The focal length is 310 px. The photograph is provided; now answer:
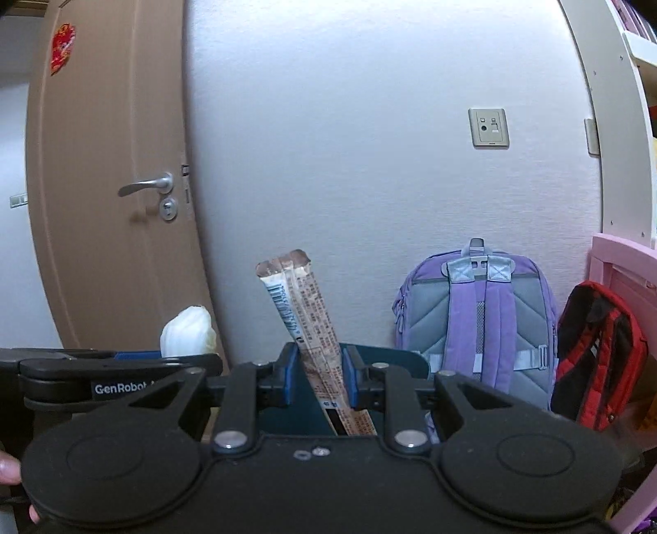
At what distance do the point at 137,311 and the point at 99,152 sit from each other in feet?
1.534

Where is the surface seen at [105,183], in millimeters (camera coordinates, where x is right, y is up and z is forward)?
(-591, 260, 641)

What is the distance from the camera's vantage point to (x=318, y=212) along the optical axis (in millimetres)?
698

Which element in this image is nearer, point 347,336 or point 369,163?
point 369,163

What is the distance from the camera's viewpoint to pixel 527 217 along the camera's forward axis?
1.793 feet

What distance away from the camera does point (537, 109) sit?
461 mm

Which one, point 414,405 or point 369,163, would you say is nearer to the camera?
point 414,405

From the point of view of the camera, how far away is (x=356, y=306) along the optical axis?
29.16 inches

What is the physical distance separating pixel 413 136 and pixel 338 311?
448 millimetres

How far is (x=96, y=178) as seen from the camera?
25.17 inches

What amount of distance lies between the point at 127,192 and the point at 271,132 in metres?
0.373

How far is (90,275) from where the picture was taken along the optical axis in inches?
28.94

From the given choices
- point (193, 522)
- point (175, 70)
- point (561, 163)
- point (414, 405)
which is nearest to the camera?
point (193, 522)

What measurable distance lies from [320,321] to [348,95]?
625 mm

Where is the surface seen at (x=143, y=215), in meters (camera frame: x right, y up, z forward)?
(-0.449, 0.159, 0.656)

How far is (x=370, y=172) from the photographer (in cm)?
63.2

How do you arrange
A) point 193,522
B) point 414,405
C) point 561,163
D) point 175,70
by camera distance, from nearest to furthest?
point 193,522 → point 414,405 → point 561,163 → point 175,70

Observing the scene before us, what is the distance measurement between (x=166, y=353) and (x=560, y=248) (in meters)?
0.740

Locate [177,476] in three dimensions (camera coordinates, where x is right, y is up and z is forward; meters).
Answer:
(-0.026, -0.035, 0.042)

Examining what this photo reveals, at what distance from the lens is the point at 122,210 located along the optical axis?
65.9 centimetres

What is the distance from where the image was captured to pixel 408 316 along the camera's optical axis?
582 mm

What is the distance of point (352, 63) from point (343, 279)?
0.512 metres

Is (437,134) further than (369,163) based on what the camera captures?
No
